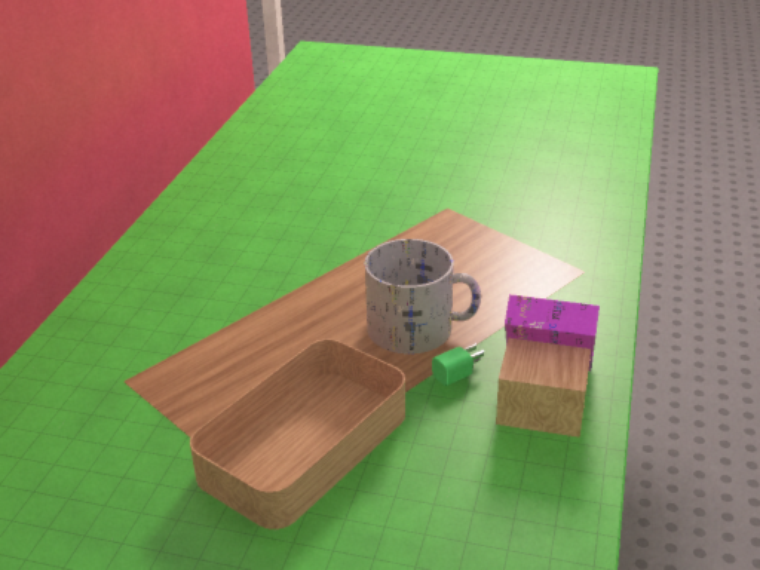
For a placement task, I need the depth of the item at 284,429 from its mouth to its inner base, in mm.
43
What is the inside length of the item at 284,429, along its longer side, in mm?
189
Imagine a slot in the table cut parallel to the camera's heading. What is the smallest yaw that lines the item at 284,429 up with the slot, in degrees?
39
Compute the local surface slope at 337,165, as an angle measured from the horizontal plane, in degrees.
0
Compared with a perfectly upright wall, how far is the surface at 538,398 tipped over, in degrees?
0
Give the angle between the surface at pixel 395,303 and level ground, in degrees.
90
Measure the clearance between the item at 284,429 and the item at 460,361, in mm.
51
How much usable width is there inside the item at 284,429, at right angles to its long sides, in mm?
107
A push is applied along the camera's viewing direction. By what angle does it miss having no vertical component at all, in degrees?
34
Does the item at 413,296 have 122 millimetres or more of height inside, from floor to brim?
nope
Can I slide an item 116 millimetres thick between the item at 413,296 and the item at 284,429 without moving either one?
nope
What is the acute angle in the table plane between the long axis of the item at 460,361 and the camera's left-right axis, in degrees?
33
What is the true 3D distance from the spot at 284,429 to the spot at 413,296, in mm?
182
